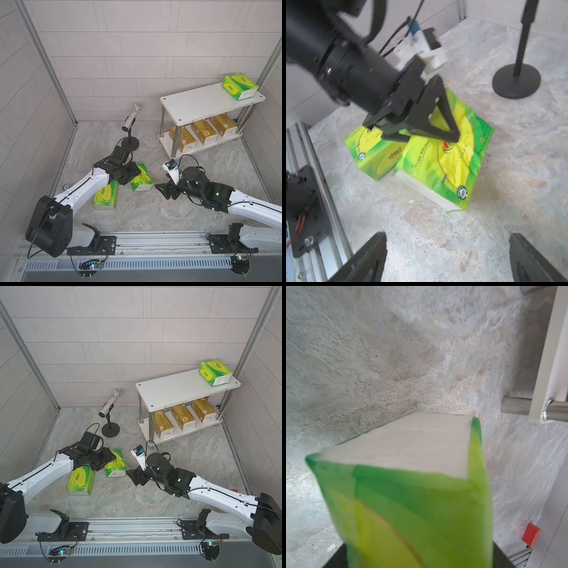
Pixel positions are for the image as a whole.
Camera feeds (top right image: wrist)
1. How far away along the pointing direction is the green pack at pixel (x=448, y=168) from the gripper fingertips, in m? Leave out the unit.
0.106
